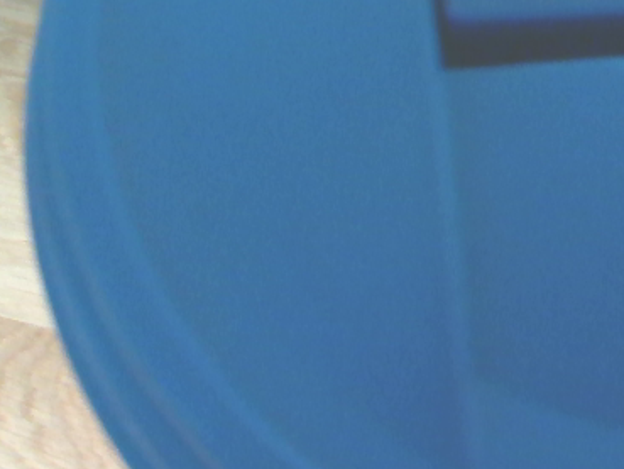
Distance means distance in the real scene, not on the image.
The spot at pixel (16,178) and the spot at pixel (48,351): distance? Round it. It comes to 6 cm.
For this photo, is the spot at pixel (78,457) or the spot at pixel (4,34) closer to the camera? The closer one is the spot at pixel (78,457).
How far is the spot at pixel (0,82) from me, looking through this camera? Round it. Around 34 cm.
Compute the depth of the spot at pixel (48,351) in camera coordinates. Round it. The depth is 31 cm.
